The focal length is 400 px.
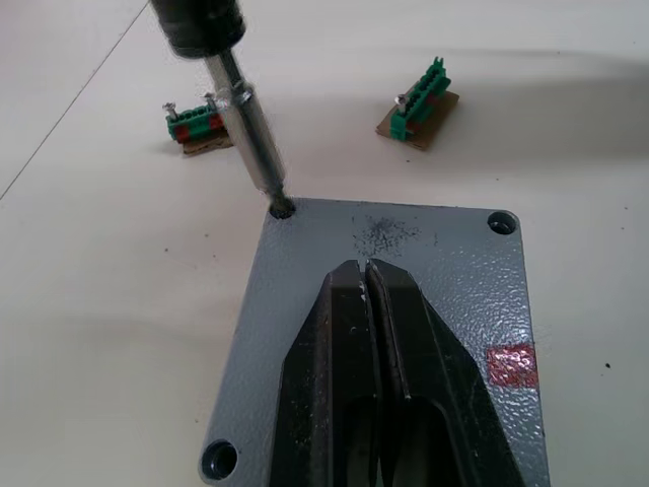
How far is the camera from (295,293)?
103 millimetres

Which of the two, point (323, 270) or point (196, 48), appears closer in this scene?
point (196, 48)

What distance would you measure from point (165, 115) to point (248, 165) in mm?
165

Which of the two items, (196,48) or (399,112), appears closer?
(196,48)

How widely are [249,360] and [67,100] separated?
261 millimetres

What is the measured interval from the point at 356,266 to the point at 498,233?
0.132ft

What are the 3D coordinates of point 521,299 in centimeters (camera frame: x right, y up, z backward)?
(4.8, -1.4, -9.8)

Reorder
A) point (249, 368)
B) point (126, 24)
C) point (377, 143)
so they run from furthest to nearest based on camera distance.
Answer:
point (126, 24), point (377, 143), point (249, 368)

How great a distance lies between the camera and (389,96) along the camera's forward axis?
22.4 centimetres

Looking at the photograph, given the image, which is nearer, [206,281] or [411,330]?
[411,330]

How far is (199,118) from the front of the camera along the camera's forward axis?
8.20 inches

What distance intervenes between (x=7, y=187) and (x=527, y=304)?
0.883 feet

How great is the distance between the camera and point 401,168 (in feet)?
0.646

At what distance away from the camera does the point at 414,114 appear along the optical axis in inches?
7.75

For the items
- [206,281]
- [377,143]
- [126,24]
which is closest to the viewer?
[206,281]

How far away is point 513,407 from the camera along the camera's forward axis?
8.6cm

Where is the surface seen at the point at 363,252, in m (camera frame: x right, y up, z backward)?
(0.010, -0.003, -0.105)

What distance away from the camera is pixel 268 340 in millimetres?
97

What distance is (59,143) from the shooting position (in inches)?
9.48

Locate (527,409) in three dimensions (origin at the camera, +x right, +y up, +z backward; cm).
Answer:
(4.3, -3.6, -8.5)

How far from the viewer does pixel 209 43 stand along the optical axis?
0.075 metres

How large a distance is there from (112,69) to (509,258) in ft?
0.961
